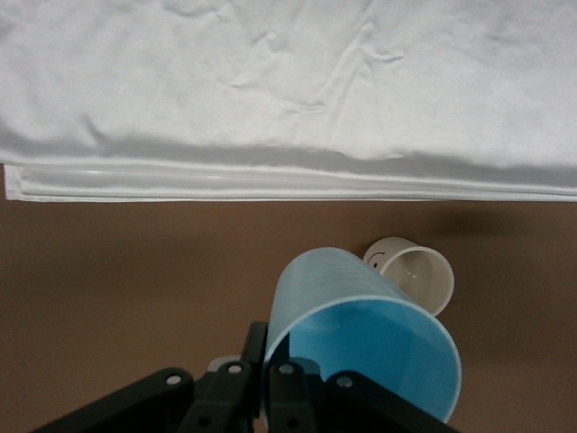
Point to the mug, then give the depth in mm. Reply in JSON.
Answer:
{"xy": [411, 272], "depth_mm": 481}

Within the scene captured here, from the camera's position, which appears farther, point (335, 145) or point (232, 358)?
point (335, 145)

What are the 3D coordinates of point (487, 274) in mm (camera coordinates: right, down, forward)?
(286, 79, 506)

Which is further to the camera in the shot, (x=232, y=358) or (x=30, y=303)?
(x=30, y=303)

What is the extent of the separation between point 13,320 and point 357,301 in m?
0.487

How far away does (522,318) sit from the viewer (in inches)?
20.50

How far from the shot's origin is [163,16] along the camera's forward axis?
1.384ft

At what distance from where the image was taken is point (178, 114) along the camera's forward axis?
0.437 m

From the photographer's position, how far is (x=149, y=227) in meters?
0.459

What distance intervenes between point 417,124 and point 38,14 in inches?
19.06

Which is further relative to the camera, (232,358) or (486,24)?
(486,24)

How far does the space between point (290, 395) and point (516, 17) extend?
0.555m

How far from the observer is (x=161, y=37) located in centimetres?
42.5

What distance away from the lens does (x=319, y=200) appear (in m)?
0.471

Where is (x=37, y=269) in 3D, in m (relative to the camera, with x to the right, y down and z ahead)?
(-0.334, 0.064, 0.456)

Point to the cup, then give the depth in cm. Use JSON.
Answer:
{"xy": [361, 334], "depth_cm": 20.4}

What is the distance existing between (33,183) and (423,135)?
0.503m

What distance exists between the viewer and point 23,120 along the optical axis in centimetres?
42.3

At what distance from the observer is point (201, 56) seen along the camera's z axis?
431mm
